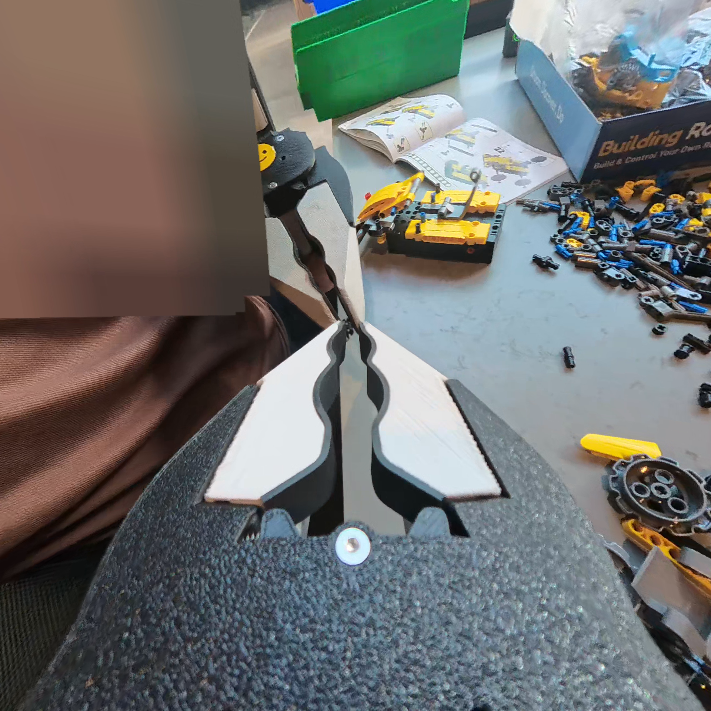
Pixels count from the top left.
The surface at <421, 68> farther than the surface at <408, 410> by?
43.0cm.
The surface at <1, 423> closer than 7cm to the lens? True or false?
False.
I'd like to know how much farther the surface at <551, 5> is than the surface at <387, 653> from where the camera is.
28.9cm.
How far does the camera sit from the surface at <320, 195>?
18.9cm.
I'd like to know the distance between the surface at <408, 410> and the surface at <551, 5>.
51.1cm.
